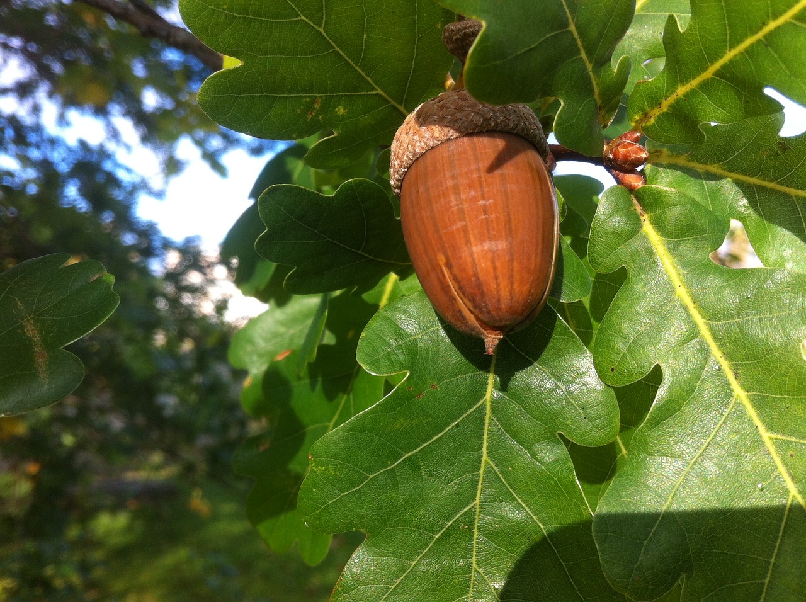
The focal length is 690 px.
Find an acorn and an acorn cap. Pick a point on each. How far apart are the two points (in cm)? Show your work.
Acorn: pixel (477, 207), depth ≈ 7.1 cm
Acorn cap: pixel (457, 125), depth ≈ 7.6 cm
Gap across the image ≈ 1.0 cm
Depth gap = 7.6 − 7.1 = 0.5 cm
Distance = √(gap across the image² + depth gap²) = √(1.0² + 0.5²) = 1.1 cm
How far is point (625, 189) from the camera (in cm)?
8.1
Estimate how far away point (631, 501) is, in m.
0.073
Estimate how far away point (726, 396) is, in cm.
7.5
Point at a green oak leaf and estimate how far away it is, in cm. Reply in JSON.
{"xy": [303, 426], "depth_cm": 10.7}
